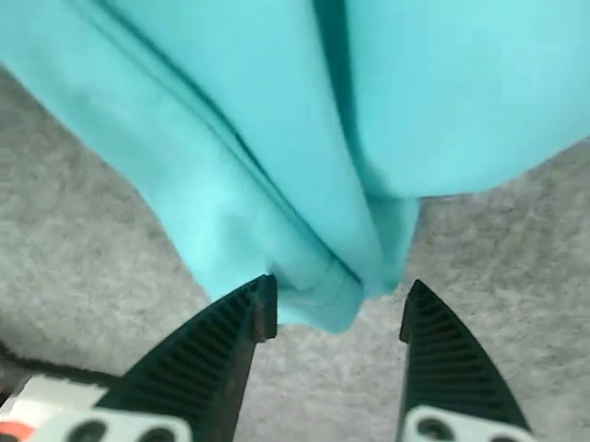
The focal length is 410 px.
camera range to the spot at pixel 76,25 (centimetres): 10.8
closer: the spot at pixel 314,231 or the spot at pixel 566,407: spot at pixel 314,231
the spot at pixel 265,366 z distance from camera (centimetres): 19.2
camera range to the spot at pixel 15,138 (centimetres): 13.5
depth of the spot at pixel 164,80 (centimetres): 11.4
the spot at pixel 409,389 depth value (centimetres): 8.4
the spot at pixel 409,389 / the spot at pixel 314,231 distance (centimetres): 5.8
